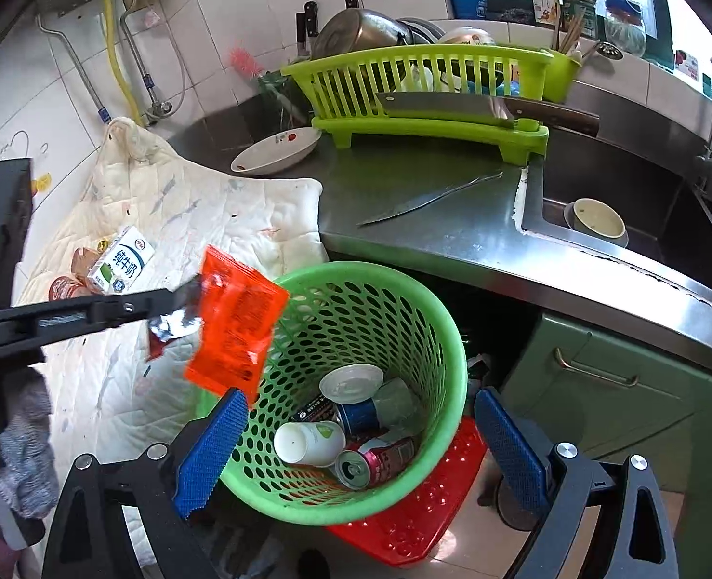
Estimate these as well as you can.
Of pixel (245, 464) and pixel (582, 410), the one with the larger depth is pixel (582, 410).
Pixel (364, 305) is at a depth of 37 cm.
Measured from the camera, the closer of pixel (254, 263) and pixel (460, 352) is pixel (460, 352).
